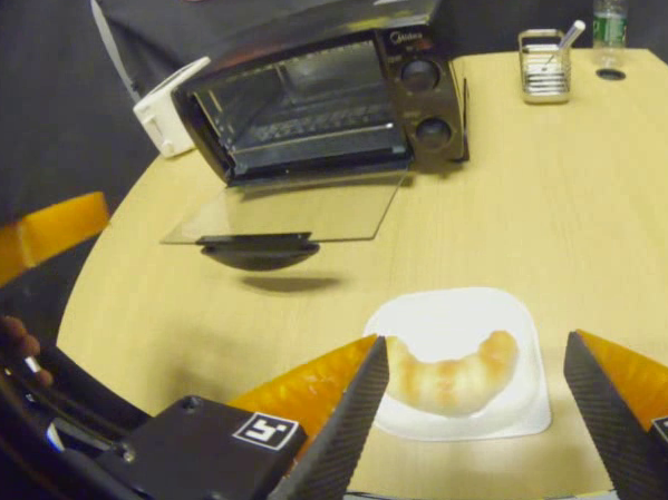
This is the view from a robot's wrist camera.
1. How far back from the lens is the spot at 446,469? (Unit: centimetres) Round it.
20 cm
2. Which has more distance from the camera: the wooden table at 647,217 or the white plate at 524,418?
The wooden table
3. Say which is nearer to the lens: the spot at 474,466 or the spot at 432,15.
The spot at 474,466
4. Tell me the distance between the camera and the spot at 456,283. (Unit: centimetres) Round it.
29 cm
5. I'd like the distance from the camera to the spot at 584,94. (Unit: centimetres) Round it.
37 cm
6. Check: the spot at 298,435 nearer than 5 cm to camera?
No
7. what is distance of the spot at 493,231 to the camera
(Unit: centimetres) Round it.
31 cm
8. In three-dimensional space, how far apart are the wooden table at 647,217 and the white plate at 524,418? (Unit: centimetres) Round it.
23 cm
